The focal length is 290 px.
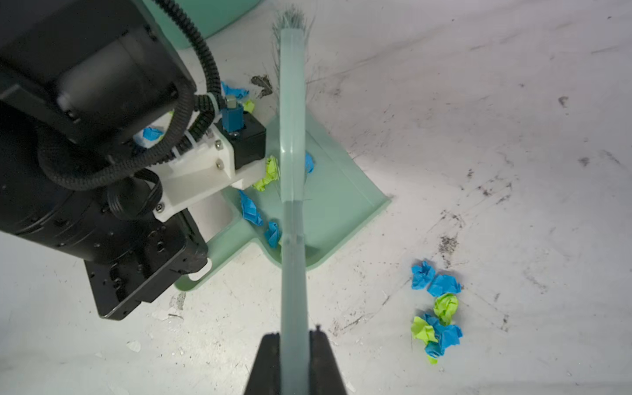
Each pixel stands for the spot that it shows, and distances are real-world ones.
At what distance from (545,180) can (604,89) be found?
3.86 inches

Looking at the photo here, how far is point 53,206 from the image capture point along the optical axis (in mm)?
130

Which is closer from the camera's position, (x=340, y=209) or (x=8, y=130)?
(x=8, y=130)

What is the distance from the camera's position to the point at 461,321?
284 millimetres

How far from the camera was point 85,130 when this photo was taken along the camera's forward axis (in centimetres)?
11.3

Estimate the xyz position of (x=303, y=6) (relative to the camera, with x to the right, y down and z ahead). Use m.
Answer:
(-0.016, -0.217, 0.344)

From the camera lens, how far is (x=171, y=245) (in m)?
0.179

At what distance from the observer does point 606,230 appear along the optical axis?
0.917 feet

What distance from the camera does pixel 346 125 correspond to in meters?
0.320

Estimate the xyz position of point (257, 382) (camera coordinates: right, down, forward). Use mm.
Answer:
(-15, 42, 74)

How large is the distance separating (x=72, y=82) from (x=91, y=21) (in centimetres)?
2.3

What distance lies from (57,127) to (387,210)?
264 millimetres

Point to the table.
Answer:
[558, 61]

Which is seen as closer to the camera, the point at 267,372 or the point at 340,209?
the point at 267,372

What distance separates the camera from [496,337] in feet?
0.917

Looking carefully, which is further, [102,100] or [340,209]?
[340,209]

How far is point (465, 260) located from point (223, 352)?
25.1 cm

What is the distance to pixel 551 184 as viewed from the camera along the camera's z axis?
289 mm
